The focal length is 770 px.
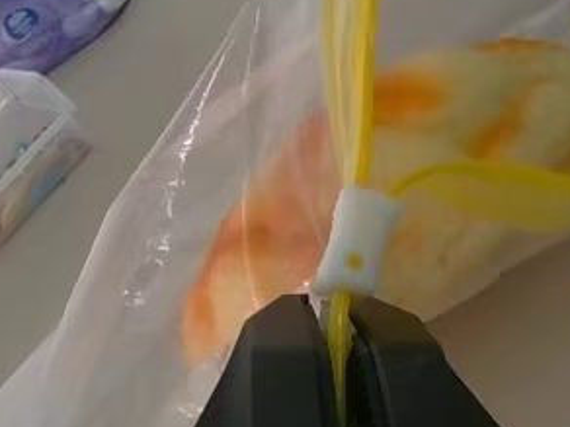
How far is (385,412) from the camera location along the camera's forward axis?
0.230ft

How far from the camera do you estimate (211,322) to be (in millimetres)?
145

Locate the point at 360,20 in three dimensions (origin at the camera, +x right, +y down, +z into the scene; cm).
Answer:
(1.0, -2.7, 11.0)

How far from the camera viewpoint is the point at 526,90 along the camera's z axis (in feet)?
0.491

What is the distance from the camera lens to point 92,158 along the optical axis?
0.418m

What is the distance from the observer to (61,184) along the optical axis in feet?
1.389

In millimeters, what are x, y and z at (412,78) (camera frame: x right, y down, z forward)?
(22, -23, 137)

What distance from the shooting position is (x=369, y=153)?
0.347 feet

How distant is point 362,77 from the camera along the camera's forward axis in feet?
0.345

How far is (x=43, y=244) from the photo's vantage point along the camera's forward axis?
1.245 feet

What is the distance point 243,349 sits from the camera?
7.9cm

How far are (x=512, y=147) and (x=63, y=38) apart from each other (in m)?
0.494

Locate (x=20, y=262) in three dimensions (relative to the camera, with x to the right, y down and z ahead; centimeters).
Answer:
(-13.3, 2.5, 38.1)
